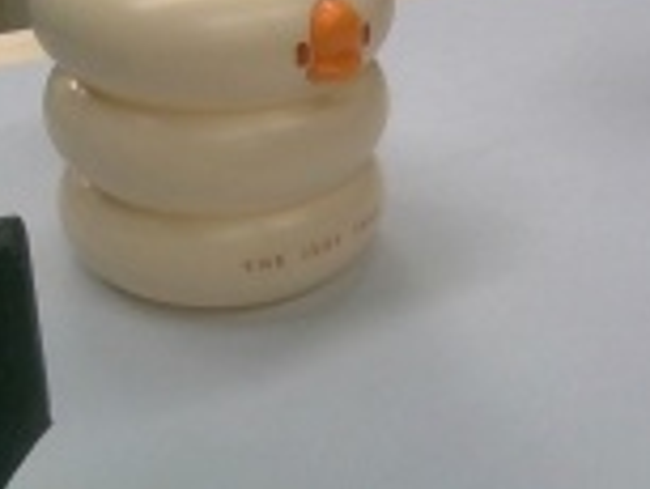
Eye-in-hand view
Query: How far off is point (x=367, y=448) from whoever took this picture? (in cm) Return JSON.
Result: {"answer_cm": 23.5}
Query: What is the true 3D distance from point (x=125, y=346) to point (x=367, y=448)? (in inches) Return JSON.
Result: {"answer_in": 3.1}
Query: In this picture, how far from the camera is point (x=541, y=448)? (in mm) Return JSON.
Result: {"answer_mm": 234}
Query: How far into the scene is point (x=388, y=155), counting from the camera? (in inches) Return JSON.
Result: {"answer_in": 14.2}
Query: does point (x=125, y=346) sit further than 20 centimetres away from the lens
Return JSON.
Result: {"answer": true}
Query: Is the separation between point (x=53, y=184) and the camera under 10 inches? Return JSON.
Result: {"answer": false}
